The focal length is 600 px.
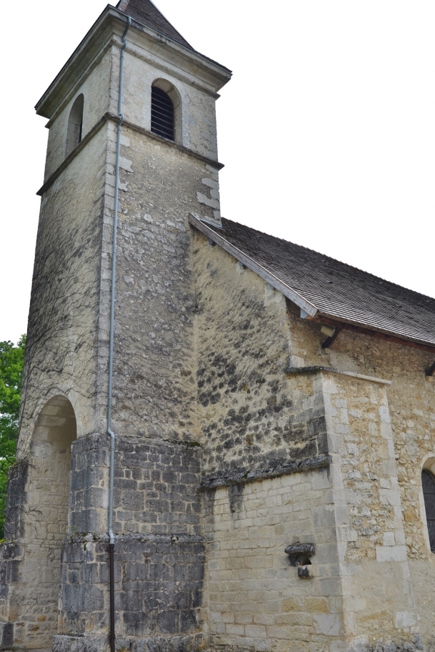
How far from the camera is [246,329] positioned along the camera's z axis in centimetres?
928

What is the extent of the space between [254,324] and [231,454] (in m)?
1.99

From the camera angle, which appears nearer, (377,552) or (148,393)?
(377,552)

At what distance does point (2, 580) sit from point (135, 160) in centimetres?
764

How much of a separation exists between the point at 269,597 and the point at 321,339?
3.53 metres

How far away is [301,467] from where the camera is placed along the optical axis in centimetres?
768

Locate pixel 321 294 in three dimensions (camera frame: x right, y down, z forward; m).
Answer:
(1.64, -0.49, 9.49)

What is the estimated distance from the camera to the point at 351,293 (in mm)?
11174

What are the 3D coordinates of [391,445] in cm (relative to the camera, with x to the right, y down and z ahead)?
(235, 162, 815)

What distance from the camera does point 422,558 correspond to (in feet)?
27.3

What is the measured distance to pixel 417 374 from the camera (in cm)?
962

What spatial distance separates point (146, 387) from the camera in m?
9.42

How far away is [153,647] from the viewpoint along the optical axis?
26.3ft

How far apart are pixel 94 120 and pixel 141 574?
832 cm

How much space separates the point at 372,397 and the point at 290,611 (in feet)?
9.66

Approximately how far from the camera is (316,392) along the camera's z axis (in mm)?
7792

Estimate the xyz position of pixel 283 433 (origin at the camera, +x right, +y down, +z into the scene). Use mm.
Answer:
(902, 1461, 8149)

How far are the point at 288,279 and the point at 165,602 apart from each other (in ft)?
16.9

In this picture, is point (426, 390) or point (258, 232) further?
point (258, 232)

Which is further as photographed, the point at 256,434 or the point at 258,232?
the point at 258,232

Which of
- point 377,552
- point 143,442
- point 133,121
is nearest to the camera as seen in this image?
point 377,552

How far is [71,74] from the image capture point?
13063mm

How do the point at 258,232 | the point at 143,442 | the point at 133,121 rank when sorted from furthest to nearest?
the point at 258,232, the point at 133,121, the point at 143,442
